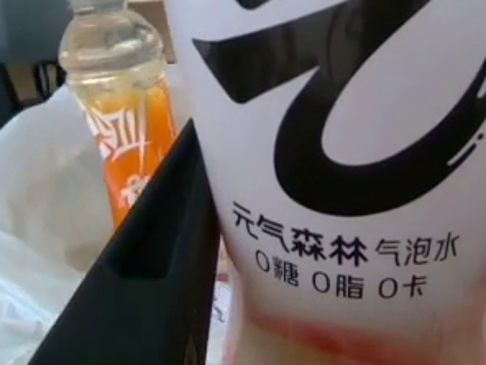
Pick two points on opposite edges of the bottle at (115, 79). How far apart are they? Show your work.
True span ≈ 6.0 cm
Edges: (75, 93), (165, 62)
Span in pixels = √((165 - 75)² + (93 - 62)²) = 95 px
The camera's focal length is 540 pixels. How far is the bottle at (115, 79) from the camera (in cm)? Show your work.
Distance = focal length × true span / span in pixels = 540 × 6.0 / 95 = 34.1 cm
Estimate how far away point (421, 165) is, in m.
0.075
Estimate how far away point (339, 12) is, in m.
0.065
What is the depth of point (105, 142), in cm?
35.5
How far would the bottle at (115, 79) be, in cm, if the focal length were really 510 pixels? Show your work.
Distance = focal length × true span / span in pixels = 510 × 6.0 / 95 = 32.2 cm
